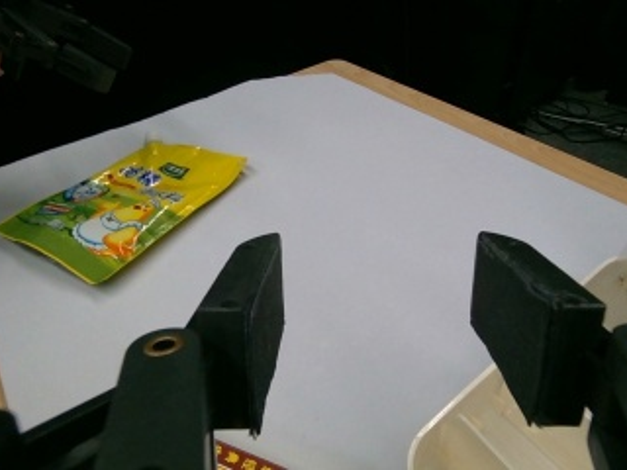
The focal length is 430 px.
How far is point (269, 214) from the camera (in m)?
0.419
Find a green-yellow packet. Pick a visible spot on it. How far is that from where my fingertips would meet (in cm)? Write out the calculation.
Where the fingertips would meet: pixel (375, 259), depth ~ 11.2 cm
Green-yellow packet: pixel (93, 226), depth ~ 38.2 cm
Ahead = object depth - fingertip depth = 38.2 - 11.2 = 27.0 cm
Right of the fingertips ~ -23.3 cm
Down from the fingertips ~ -1.4 cm
Straight-line distance = sqrt(ahead**2 + right**2 + down**2) = sqrt(27.0**2 + (-23.3)**2 + (-1.4)**2) = 35.7 cm
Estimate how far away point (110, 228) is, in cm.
38.2
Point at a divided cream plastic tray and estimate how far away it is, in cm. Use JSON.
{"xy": [477, 435], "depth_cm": 20.2}
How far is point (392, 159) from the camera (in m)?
0.481
